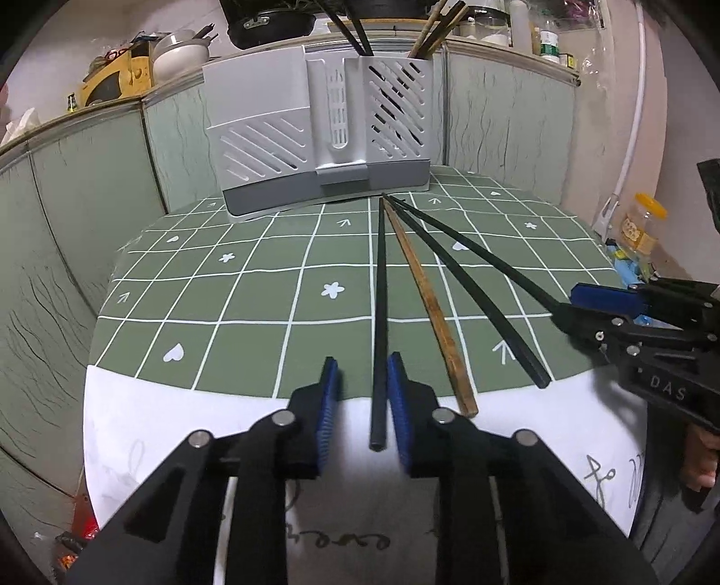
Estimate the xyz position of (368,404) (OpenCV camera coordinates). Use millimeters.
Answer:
(3, 46, 115)

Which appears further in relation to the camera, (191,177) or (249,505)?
(191,177)

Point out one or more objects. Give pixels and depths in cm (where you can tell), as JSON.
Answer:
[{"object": "utensil holder", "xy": [270, 135], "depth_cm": 22.4}, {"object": "black chopstick", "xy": [382, 293], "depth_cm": 16.9}, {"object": "tabletop", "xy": [224, 293], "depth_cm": 17.8}, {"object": "white paper sheet", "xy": [180, 404], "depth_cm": 11.1}, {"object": "wooden chopstick", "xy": [422, 293], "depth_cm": 16.6}, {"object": "yellow-lidded jar", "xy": [643, 224]}]

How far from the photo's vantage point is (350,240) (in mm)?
220

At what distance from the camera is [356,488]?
0.285 feet

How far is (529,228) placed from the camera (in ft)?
0.781

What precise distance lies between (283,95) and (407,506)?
31.7cm

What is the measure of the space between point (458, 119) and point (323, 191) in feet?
1.792

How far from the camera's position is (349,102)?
0.225 m

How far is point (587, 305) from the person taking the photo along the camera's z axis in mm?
137

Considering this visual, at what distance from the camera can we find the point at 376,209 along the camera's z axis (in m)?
0.268

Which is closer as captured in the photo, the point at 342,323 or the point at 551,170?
the point at 342,323

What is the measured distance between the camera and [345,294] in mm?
171

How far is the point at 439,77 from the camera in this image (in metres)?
0.507

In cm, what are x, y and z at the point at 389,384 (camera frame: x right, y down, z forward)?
(1.2, 3.6, 11.3)

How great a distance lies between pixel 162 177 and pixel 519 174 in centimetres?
111.0

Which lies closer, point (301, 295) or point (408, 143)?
point (301, 295)

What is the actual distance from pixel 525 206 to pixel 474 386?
10.74 inches
